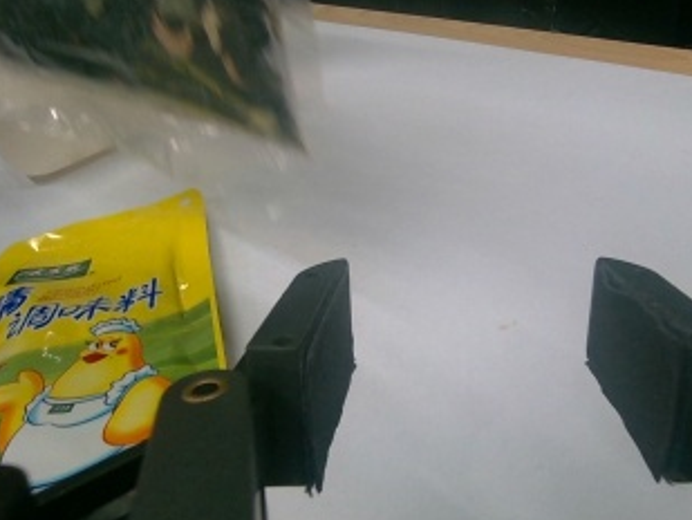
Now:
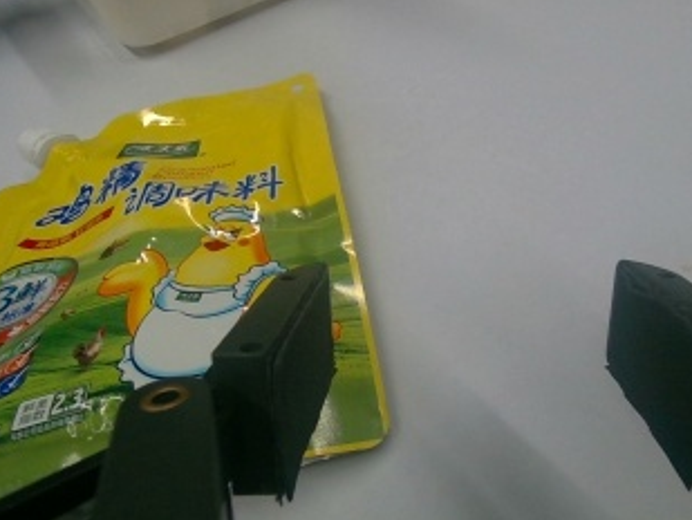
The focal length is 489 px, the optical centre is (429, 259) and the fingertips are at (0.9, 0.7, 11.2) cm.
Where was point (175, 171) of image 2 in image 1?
[62, 292]
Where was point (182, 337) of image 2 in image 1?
[51, 447]
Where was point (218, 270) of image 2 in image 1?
[93, 380]
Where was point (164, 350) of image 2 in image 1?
[33, 461]
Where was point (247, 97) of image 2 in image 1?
[136, 215]
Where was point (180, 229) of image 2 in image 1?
[59, 347]
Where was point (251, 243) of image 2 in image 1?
[129, 351]
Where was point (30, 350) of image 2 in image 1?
out of view
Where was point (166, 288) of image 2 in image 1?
[40, 403]
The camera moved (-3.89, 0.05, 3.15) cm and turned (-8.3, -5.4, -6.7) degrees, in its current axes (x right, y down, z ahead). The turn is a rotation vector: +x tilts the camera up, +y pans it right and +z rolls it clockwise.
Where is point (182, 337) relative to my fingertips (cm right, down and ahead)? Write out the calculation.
Same point in image 1: (51, 447)
Lens distortion: small
Without the rotation = (51, 447) rotated by (8.3, 5.4, 6.7) degrees = (118, 323)
Shift in x = 118 - 182 = -64 px
Pixels from centre = 118 - 429 = -311 px
Depth = (focal length * move right - pixels from centre * move ahead) / shift = (489 * (-3.89) - (-311) * 3.15) / (-64) = (-1902.21 - (-979.65)) / (-64) = -922.56 / (-64) = 14.4 cm
Right of the camera = (x - centre x) * depth / focal length = (182 - 429) * 14.4 / 489 = -7.3 cm
Down from the camera = (y - centre y) * depth / focal length = (337 - 259) * 14.4 / 489 = 2.3 cm
From the fingertips = (right, down, depth) - fingertips = (-7.3, 2.3, 14.4) - (0.9, 0.7, 11.2) = (-8.2, 1.6, 3.2) cm
Is that point where the fingertips would close? no
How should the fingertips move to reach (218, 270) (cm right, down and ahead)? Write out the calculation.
Same point in image 1: (93, 380)
Lens distortion: small
Without the rotation = (93, 380) rotated by (8.3, 5.4, 6.7) degrees = (155, 268)
Shift in x = 155 - 218 = -63 px
Pixels from centre = 155 - 429 = -274 px
Depth = (focal length * move right - pixels from centre * move ahead) / shift = (489 * (-3.89) - (-274) * 3.15) / (-63) = (-1902.21 - (-863.1)) / (-63) = -1039.11 / (-63) = 16.5 cm
Right of the camera = (x - centre x) * depth / focal length = (218 - 429) * 16.5 / 489 = -7.1 cm
Down from the camera = (y - centre y) * depth / focal length = (270 - 259) * 16.5 / 489 = 0.4 cm
From the fingertips = (right, down, depth) - fingertips = (-7.1, 0.4, 16.5) - (0.9, 0.7, 11.2) = (-8.0, -0.3, 5.3) cm
Is that point where the fingertips would close? no
